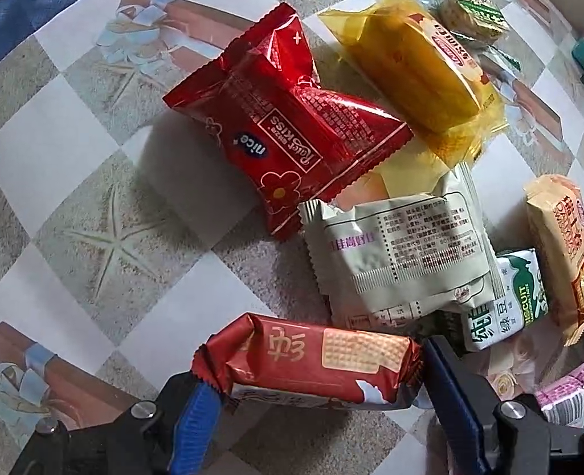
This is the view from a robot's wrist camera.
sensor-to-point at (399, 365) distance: 104 millimetres.
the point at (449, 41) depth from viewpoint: 142 millimetres.
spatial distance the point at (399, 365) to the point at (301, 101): 99 millimetres.
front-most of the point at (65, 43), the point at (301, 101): The point at (301, 101).
